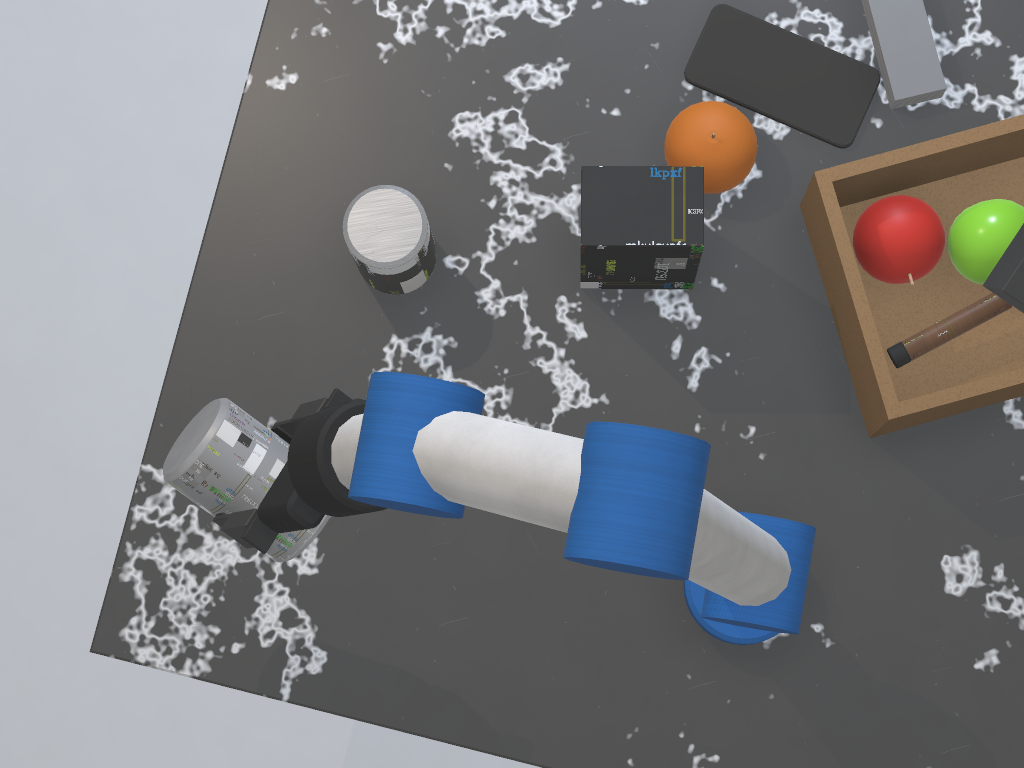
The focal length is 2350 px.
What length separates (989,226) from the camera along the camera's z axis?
185.1cm

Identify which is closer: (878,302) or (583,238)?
(583,238)

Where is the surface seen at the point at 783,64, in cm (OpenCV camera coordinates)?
(22.4, -26.4, 194.1)

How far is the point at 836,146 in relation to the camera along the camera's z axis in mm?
1935

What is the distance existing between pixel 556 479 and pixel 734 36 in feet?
2.320

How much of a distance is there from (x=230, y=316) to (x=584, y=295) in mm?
291

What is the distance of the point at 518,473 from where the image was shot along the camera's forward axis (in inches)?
53.76

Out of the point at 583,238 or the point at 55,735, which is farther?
the point at 55,735

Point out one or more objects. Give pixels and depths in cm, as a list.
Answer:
- box (641,226): 175.2 cm
- marker (947,329): 186.6 cm

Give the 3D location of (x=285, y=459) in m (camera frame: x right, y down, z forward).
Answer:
(-0.162, 0.054, 1.682)

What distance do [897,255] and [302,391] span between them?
1.614 feet

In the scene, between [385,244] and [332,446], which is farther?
[385,244]

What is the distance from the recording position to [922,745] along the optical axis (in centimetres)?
186.8

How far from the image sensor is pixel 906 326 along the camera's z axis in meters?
1.913

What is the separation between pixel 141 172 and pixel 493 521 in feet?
3.193

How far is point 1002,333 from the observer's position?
1910mm

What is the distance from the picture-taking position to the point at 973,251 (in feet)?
6.091

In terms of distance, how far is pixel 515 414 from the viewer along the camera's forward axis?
191.5cm
